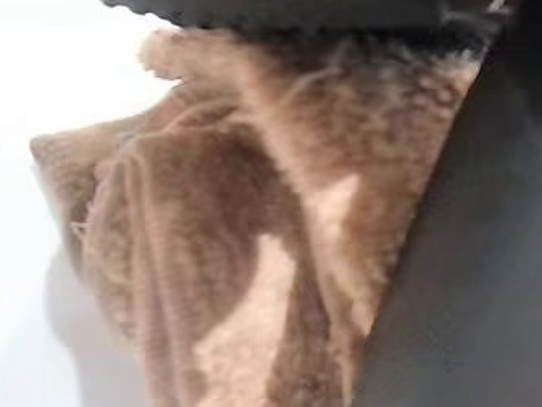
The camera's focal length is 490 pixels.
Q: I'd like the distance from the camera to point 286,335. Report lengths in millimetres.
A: 73
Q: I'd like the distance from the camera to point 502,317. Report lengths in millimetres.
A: 48
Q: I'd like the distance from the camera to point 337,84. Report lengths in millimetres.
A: 69
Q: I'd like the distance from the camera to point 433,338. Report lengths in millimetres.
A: 54
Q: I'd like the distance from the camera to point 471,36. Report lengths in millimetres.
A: 61
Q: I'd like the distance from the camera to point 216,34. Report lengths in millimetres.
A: 76
